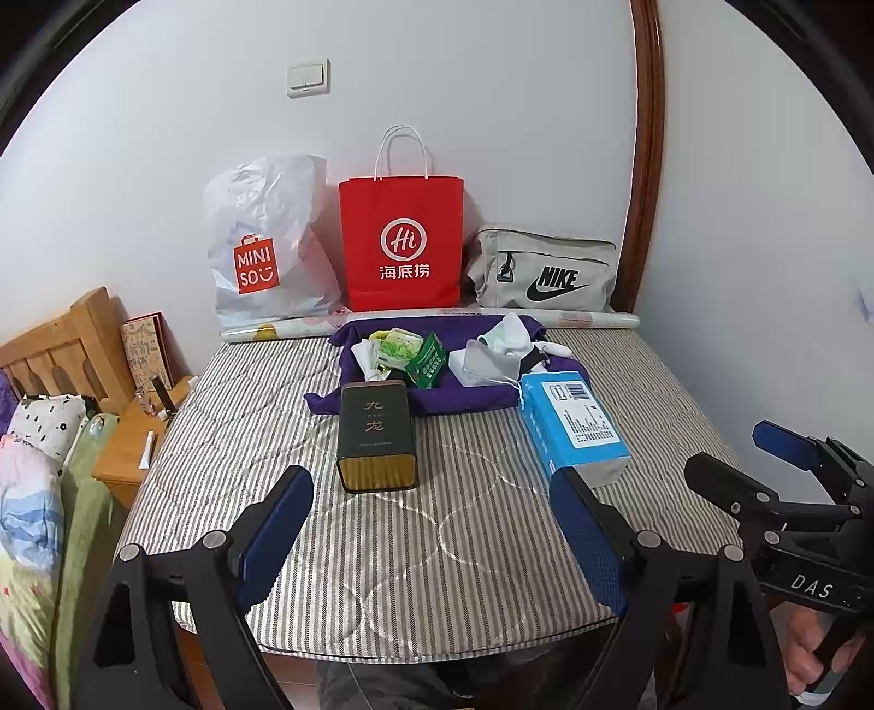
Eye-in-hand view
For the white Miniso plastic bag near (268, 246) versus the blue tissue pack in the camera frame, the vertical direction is up.
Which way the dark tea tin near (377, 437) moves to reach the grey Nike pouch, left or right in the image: right.
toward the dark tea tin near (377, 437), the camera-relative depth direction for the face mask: closer
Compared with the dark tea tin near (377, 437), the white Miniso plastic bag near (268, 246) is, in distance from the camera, farther.
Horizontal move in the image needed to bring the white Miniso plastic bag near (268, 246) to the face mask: right.
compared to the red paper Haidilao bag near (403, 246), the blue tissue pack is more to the right in this shot.
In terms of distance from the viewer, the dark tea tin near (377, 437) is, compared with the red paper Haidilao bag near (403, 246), closer.
